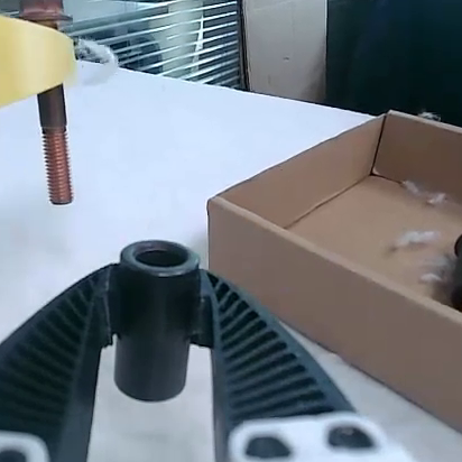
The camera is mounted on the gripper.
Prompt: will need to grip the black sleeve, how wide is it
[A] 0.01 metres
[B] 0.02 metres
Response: B

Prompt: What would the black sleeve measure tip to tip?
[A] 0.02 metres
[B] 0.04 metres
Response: B

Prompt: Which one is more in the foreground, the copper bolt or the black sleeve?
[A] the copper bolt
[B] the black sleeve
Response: B

